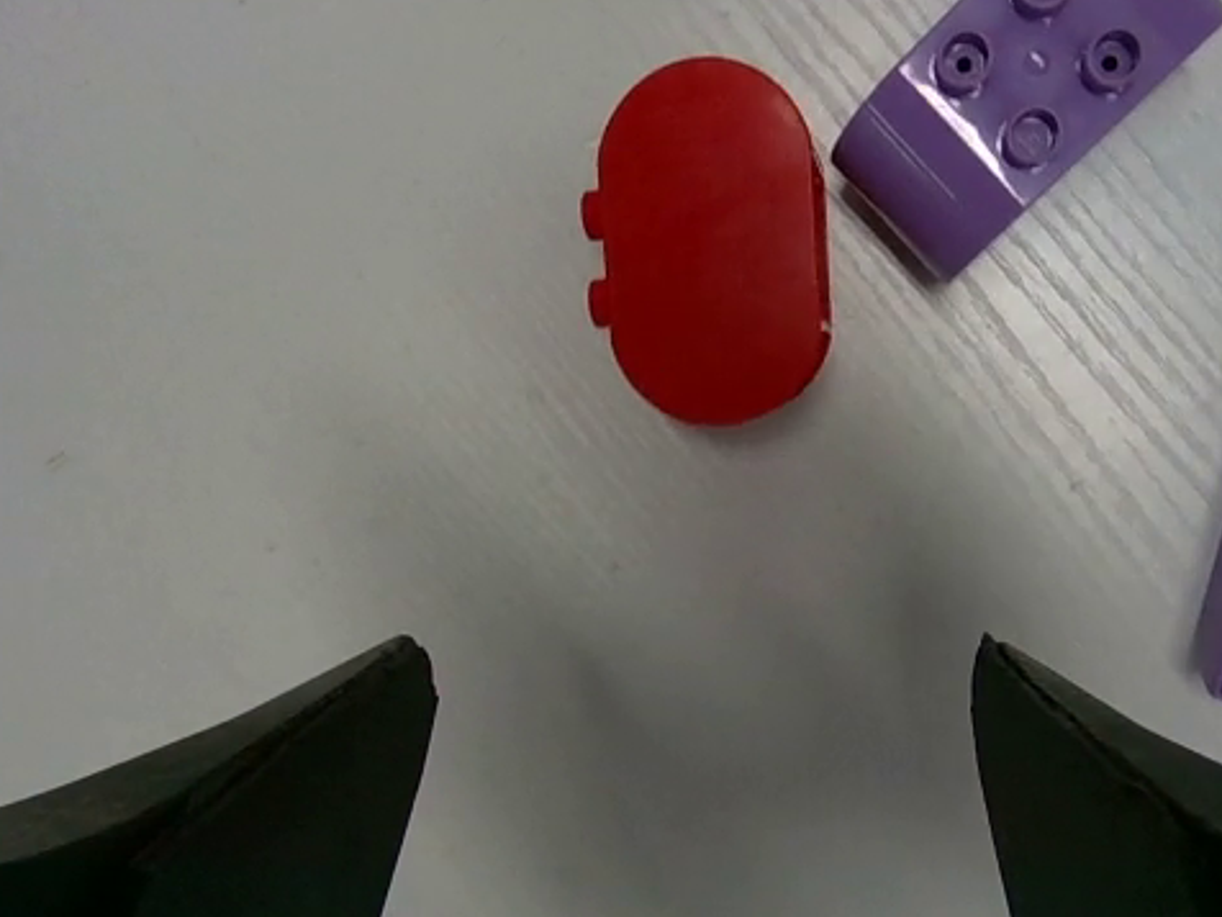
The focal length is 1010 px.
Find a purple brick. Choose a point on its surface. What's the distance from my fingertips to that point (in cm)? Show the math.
Where the fingertips would meet: pixel (699, 664), depth: about 14.9 cm
Purple brick: pixel (1092, 8), depth: about 15.5 cm
Ahead = object depth - fingertip depth = 15.5 - 14.9 = 0.6 cm
Right of the fingertips: about 6.1 cm
Down from the fingertips: about -10.1 cm
Total distance = sqrt(ahead^2 + right^2 + down^2) = sqrt(0.6^2 + 6.1^2 + (-10.1)^2) = 11.8 cm
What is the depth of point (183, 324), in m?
0.227
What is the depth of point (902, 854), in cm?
22.6
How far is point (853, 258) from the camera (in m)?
0.204
